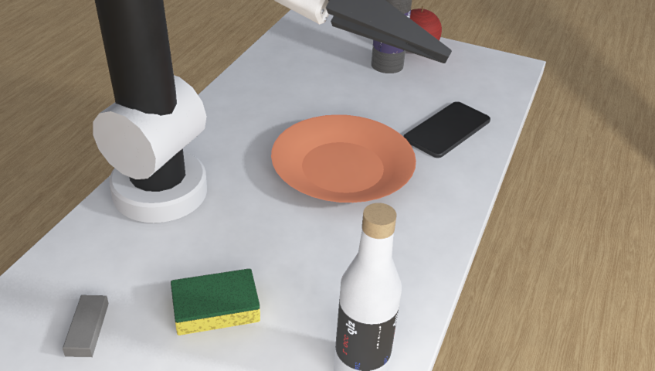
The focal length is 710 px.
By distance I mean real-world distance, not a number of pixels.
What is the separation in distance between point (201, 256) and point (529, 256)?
1238 mm

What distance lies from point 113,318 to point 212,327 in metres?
0.118

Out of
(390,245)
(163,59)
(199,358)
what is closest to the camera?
(390,245)

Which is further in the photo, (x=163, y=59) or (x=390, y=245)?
(x=163, y=59)

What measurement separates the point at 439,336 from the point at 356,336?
0.160 meters

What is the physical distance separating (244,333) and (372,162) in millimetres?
363

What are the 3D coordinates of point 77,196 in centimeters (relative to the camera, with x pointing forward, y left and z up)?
(201.9, 71.4, -3.2)

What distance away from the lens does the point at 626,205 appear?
209.9 cm

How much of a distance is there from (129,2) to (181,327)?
364mm

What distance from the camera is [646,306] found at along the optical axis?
1793 millimetres

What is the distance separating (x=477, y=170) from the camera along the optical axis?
1.066m

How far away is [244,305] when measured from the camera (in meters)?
0.805

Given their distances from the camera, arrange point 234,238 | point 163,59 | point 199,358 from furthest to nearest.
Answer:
point 234,238 → point 163,59 → point 199,358

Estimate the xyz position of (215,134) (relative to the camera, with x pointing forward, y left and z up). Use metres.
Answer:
(1.107, 0.175, 0.079)

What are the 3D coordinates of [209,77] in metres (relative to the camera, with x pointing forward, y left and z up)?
(2.549, 0.425, 0.389)

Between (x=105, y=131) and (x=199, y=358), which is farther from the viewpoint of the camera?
(x=105, y=131)

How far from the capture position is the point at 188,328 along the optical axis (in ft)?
2.620

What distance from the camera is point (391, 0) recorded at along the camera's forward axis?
1.188 meters

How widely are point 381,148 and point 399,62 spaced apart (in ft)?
0.821

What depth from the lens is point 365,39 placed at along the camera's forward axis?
137.0cm

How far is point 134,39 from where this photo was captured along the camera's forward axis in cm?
80.2

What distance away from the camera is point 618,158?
2277 millimetres
